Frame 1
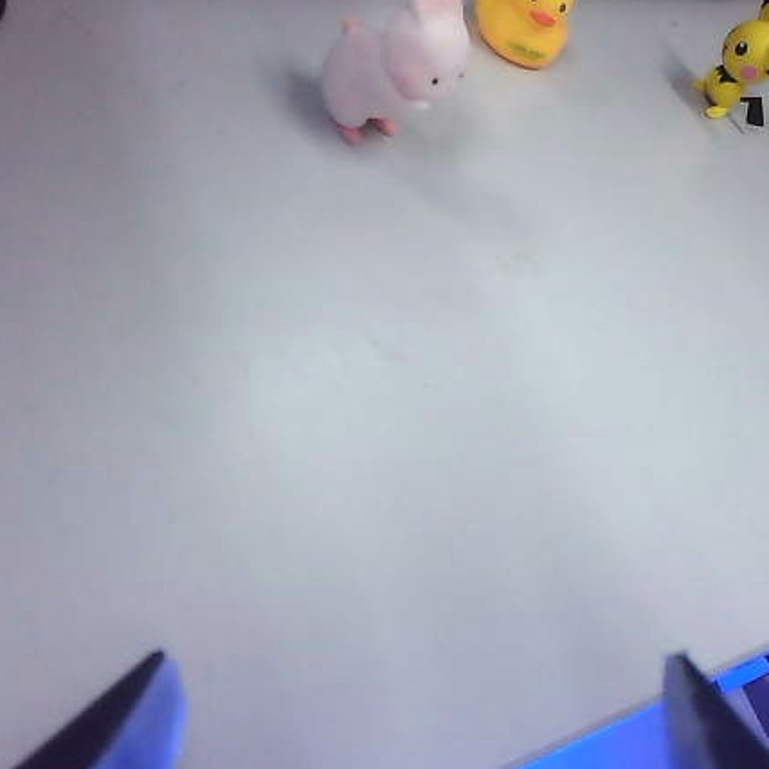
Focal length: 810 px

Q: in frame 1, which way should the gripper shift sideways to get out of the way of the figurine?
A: left
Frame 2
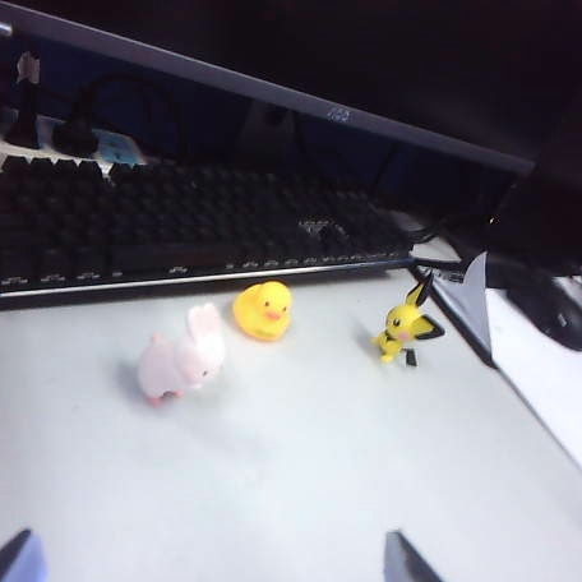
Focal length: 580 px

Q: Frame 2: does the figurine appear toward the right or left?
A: left
